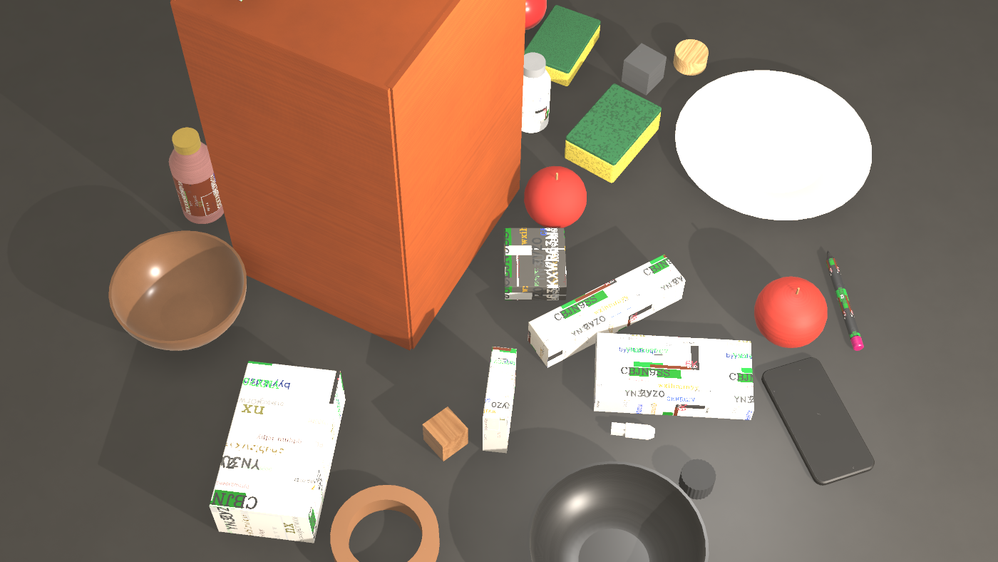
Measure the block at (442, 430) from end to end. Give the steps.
Actual span ≈ 4.4 cm
Opposite edges: (433, 417), (457, 450)
Apparent span = √((457 - 433)² + (450 - 417)²) = 41 px
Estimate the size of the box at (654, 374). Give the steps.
Actual span ≈ 17.1 cm
Opposite edges: (594, 371), (752, 380)
Apparent span = √((752 - 594)² + (380 - 371)²) = 158 px
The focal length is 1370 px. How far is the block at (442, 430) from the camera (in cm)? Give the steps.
Depth = focal length × actual span / apparent span = 1370 × 4.4 / 41 = 147.0 cm
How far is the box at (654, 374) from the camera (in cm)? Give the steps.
Depth = focal length × actual span / apparent span = 1370 × 17.1 / 158 = 148.3 cm
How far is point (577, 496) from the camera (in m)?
1.406
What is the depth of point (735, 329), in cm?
154.8
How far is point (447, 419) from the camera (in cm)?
144.1
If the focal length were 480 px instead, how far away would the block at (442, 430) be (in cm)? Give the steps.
Depth = focal length × actual span / apparent span = 480 × 4.4 / 41 = 51.5 cm
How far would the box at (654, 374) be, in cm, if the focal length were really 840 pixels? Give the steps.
Depth = focal length × actual span / apparent span = 840 × 17.1 / 158 = 90.9 cm
